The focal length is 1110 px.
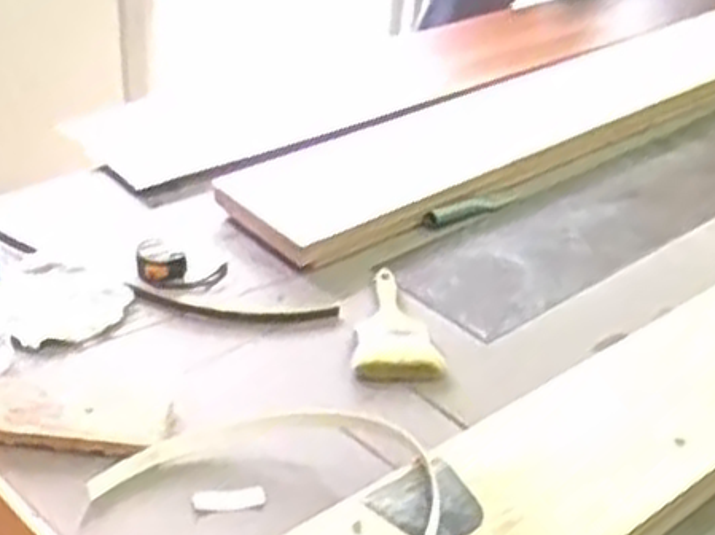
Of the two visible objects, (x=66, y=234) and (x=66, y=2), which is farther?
(x=66, y=2)

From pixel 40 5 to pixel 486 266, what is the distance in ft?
4.18

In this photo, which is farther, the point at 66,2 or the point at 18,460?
the point at 66,2

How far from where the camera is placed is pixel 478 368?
1.45 metres

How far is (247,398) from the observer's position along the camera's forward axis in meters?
1.34

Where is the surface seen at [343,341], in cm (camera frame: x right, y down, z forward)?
(-1.9, 9.7, 144.3)

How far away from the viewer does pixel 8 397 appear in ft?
4.23

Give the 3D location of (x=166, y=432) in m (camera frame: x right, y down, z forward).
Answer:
(-0.223, 0.193, 1.291)

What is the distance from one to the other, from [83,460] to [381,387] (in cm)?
37.6

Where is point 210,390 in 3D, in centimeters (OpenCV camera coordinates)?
(-17.9, 15.1, 134.8)

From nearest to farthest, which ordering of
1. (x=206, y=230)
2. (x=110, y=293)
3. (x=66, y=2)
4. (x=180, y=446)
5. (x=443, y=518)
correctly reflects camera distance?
(x=443, y=518) → (x=180, y=446) → (x=110, y=293) → (x=206, y=230) → (x=66, y=2)

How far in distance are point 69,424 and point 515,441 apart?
50.8cm

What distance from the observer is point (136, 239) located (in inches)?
62.70

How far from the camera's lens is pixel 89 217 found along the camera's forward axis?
5.337ft

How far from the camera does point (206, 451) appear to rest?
1.27m

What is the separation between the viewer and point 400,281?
1.57 metres

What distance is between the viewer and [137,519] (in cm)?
116.3

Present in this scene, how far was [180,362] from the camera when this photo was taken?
139.8cm

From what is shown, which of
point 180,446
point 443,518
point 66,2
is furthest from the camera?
point 66,2

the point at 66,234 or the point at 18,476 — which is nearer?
the point at 18,476

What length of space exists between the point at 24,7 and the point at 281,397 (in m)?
1.38

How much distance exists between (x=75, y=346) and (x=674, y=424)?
0.74m

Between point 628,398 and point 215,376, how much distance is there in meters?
0.50
